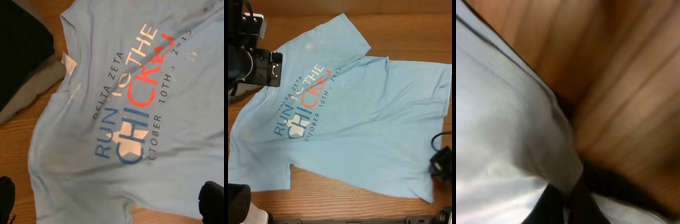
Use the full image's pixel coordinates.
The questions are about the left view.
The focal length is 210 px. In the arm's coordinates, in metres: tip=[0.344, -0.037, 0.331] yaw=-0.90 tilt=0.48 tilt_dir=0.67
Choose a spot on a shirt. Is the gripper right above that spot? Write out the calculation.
Shirt: at (203, 96)
Going straight down, the gripper lands at: (108, 134)
Error right in the picture ~ 0.199 m
Error up in the picture ~ 0.082 m
Picture right, in the arm's axes = (cos(yaw), sin(yaw)) = (cos(-0.90), sin(-0.90)) = (0.622, -0.783)
Picture up, in the arm's axes = (-sin(yaw), cos(yaw)) = (0.783, 0.622)
Move = error right * picture right + error up * picture up = 0.199 * (0.622, -0.783) + 0.082 * (0.783, 0.622) = (0.188, -0.105) m
Target = tip + move = (0.344, -0.037) + (0.188, -0.105) = (0.532, -0.142) m
Distance to move = sqrt(0.188**2 + (-0.105)**2) = 0.215 m
Lined up (within 0.02 m)? 0.215 >= 0.02, so no
